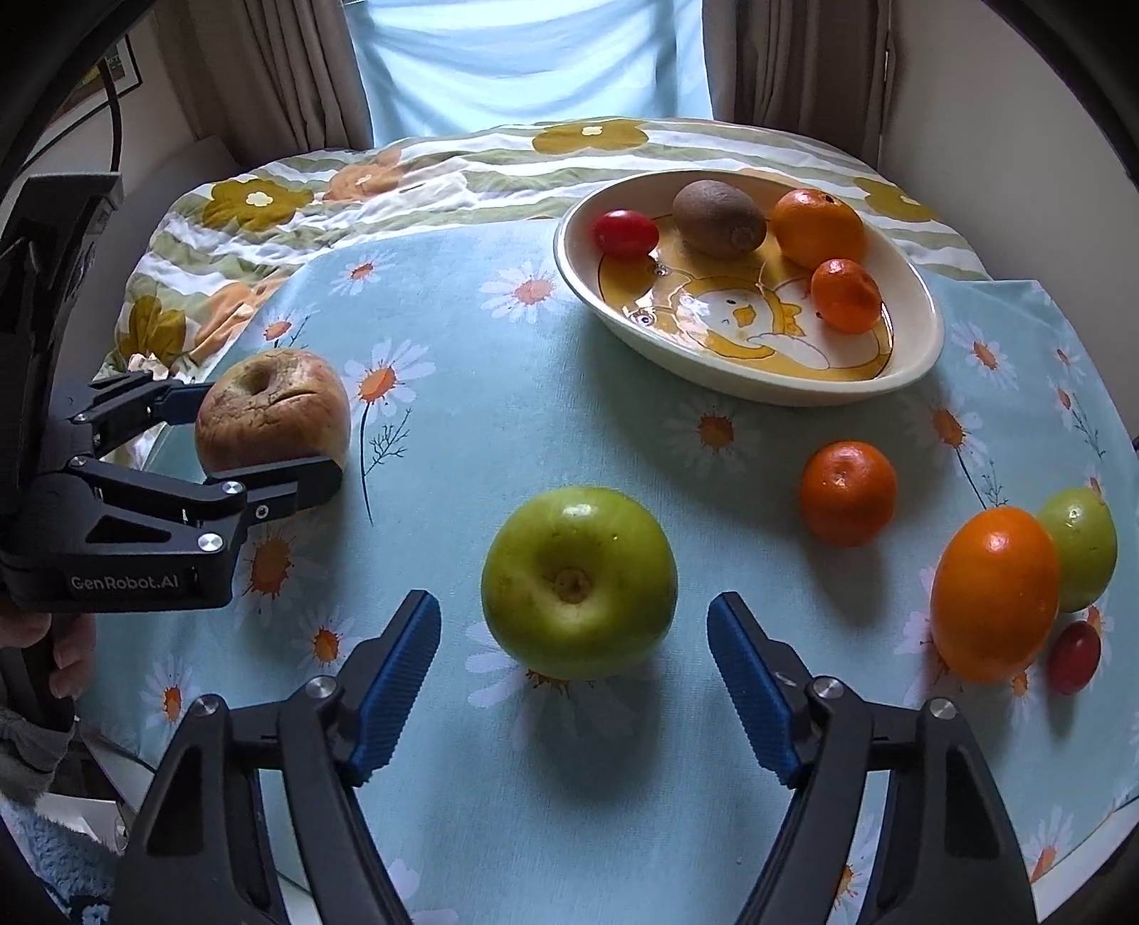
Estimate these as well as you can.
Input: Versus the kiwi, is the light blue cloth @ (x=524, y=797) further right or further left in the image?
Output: Left.
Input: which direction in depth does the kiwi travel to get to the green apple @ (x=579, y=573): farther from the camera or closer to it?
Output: Closer.
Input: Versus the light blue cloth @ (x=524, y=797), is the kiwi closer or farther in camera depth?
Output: Farther.
